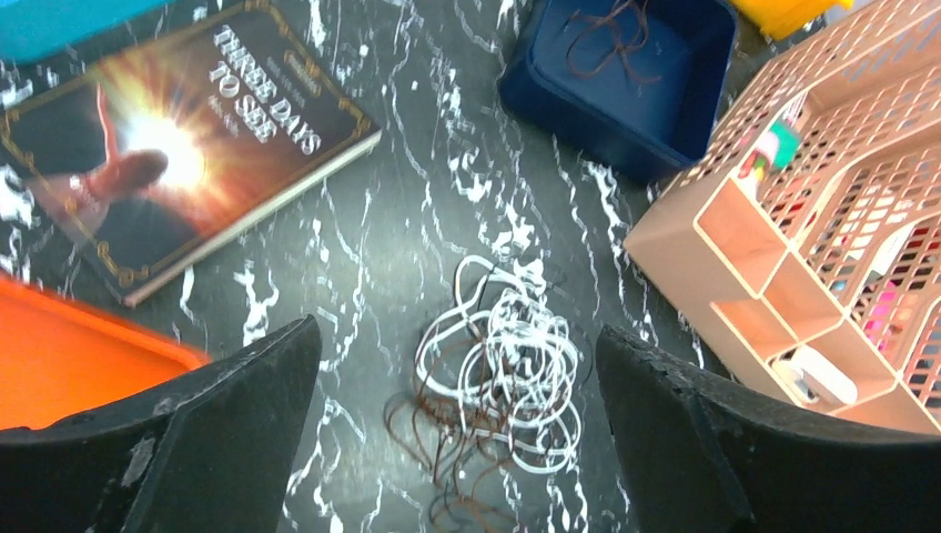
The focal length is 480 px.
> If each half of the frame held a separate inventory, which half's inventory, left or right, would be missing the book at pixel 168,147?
Right
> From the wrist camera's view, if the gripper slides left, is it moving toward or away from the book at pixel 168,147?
Toward
